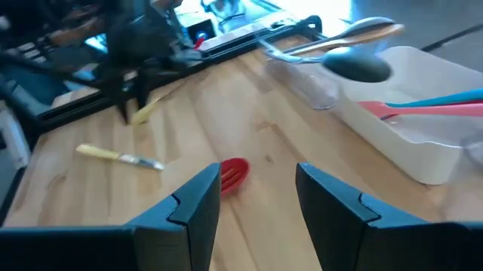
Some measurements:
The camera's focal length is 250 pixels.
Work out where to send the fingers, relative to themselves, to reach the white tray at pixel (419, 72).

271 mm to the right, then 11 mm up, then 296 mm forward

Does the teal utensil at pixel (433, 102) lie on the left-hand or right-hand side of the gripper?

right

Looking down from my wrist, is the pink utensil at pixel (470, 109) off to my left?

no

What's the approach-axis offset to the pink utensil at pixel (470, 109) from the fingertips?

roughly 182 mm

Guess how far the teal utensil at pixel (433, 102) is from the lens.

roughly 323 mm

